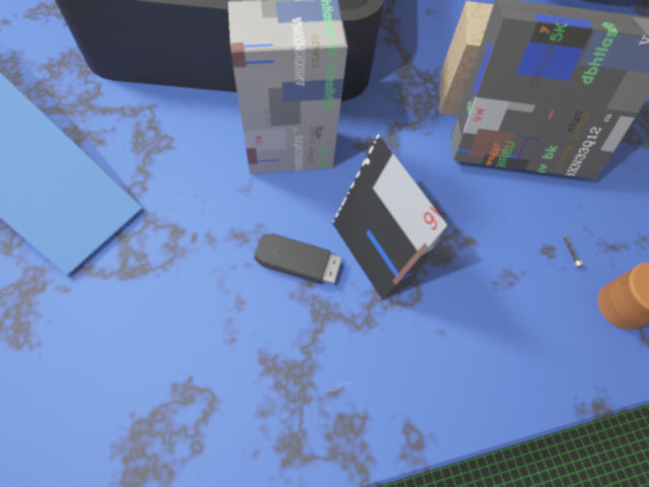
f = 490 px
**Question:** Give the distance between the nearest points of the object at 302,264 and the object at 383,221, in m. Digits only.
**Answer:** 0.009

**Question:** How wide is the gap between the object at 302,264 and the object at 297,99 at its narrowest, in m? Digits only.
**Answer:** 0.045

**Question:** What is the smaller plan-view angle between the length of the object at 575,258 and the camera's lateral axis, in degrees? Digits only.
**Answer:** 76

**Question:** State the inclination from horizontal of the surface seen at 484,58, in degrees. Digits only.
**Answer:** 89

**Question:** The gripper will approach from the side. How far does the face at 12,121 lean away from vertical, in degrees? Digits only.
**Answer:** 64

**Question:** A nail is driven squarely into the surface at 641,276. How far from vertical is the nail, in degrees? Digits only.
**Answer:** 0

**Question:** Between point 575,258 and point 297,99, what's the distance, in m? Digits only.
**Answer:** 0.182

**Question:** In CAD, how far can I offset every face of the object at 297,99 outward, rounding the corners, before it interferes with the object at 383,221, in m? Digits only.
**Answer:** 0.033

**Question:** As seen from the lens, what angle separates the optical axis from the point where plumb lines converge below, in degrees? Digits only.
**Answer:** 26

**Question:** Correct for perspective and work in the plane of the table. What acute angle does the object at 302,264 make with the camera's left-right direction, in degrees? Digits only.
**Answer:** 17

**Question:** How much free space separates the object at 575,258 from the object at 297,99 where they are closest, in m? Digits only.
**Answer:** 0.143

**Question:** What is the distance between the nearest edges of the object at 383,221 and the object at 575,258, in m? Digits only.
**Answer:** 0.096

